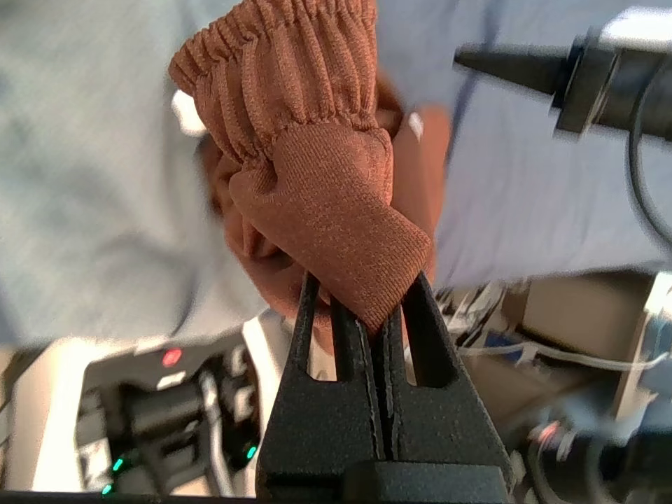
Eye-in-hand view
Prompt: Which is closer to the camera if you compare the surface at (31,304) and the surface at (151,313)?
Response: the surface at (31,304)

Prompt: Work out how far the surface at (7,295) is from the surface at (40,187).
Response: 7.4 centimetres

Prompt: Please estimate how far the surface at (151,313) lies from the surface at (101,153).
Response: 11.9 centimetres

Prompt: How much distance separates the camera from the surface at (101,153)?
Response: 28.2 centimetres

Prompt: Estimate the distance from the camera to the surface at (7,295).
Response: 27.9 centimetres

